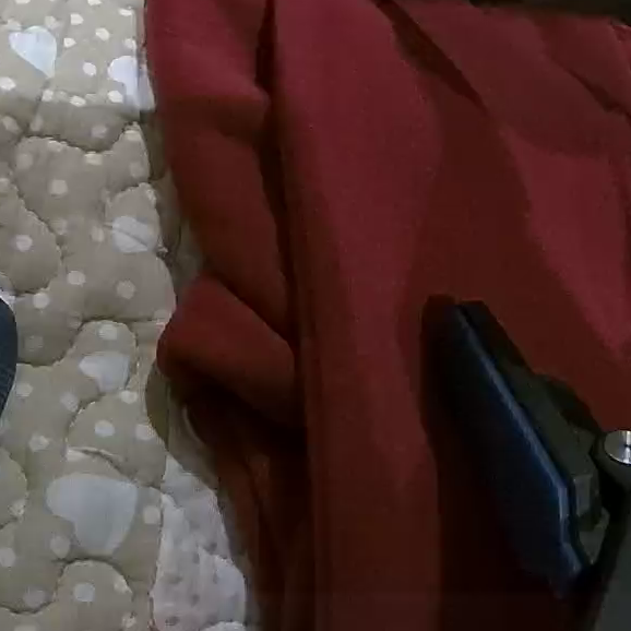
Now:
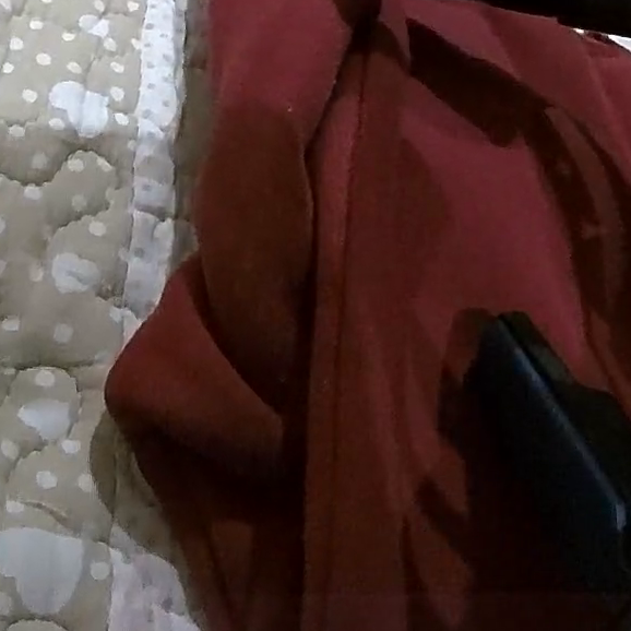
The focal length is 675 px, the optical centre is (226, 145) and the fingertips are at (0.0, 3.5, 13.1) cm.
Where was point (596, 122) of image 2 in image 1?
out of view
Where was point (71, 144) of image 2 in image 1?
[128, 117]
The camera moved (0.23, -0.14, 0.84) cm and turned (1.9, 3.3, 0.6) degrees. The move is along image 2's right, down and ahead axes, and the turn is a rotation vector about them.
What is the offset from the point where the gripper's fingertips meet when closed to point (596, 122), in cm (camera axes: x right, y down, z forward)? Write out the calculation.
In image 1: out of view, so can't triangulate
Estimated depth ≈ 17.8 cm
Right of the camera ≈ 10.9 cm
Down from the camera ≈ -0.7 cm
Offset = (right, down, depth) - fingertips = (10.9, -0.7, 17.8) - (0.0, 3.5, 13.1) = (10.9, -4.2, 4.7) cm
Is that point where the fingertips would close? no
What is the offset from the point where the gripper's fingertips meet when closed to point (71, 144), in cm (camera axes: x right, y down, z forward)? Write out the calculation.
In image 1: (128, 117)
Lens distortion: too large to triangulate
Estimated depth ≈ 13.8 cm
Right of the camera = (x - centre x) · depth / focal length = (71 - 226) · 13.8 / 675 = -3.2 cm
Down from the camera = (y - centre y) · depth / focal length = (144 - 145) · 13.8 / 675 = 0.0 cm
Offset = (right, down, depth) - fingertips = (-3.2, 0.0, 13.8) - (0.0, 3.5, 13.1) = (-3.2, -3.5, 0.7) cm
Is that point where the fingertips would close? no
